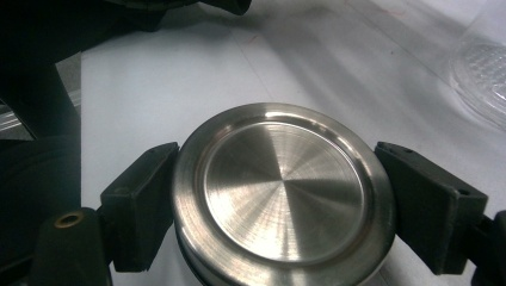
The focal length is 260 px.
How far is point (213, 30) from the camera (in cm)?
19.1
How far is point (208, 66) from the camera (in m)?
0.169
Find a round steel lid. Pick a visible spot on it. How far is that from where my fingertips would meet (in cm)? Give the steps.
Where the fingertips would meet: pixel (273, 157), depth ≈ 11.2 cm
Round steel lid: pixel (283, 200), depth ≈ 7.4 cm
Forward = object depth − fingertip depth = 7.4 − 11.2 = -3.8 cm
Right of the fingertips ≈ 0.0 cm
Down from the fingertips ≈ 1.0 cm
Total distance = √(forward² + right² + down²) = √((-3.8)² + 0.0² + 1.0²) = 3.9 cm
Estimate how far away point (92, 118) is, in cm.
15.2
